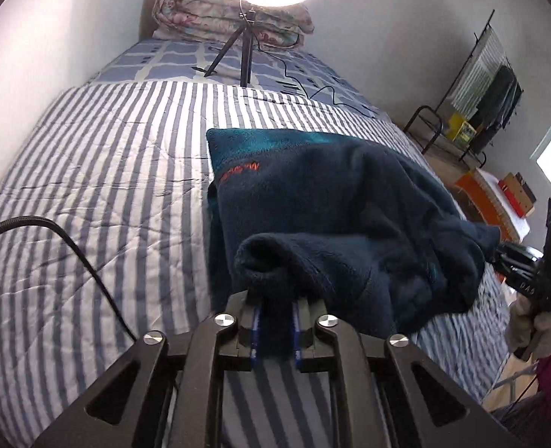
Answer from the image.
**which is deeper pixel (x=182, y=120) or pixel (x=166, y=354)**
pixel (x=182, y=120)

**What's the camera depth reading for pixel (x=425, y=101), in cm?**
169.1

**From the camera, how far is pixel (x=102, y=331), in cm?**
12.6

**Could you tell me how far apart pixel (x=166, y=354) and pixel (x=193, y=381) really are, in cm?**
2.0

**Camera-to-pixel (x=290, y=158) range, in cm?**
14.9

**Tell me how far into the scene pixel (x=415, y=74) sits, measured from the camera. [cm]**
144.2

